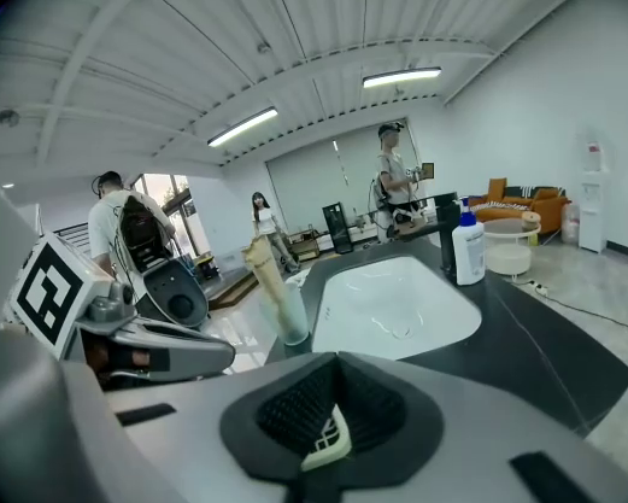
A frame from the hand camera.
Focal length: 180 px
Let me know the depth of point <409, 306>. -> ~453 mm.
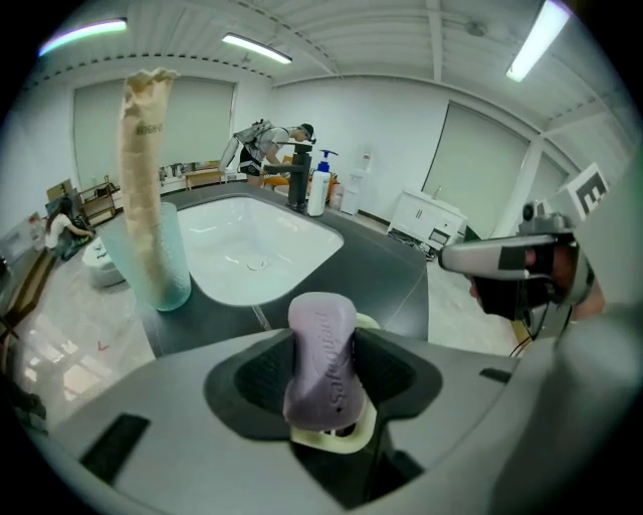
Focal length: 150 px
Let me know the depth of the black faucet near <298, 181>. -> ~388 mm.
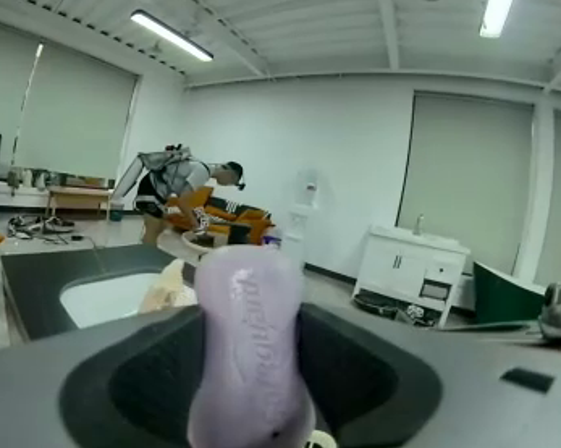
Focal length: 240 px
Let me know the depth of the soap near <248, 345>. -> ~91 mm.
